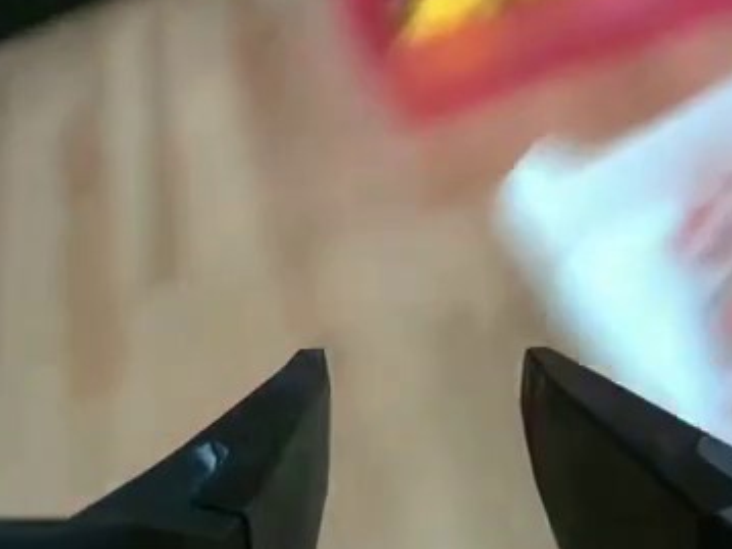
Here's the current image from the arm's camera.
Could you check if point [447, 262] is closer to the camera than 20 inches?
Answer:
yes
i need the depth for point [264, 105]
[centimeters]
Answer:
About 42.4 centimeters from the camera.
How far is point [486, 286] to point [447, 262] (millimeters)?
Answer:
Close to 24 millimeters.
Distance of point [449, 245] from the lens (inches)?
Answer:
About 13.2 inches.
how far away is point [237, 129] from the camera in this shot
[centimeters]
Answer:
About 42.1 centimeters.
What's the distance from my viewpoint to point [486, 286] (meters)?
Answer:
Point [486, 286] sits about 0.320 meters away.
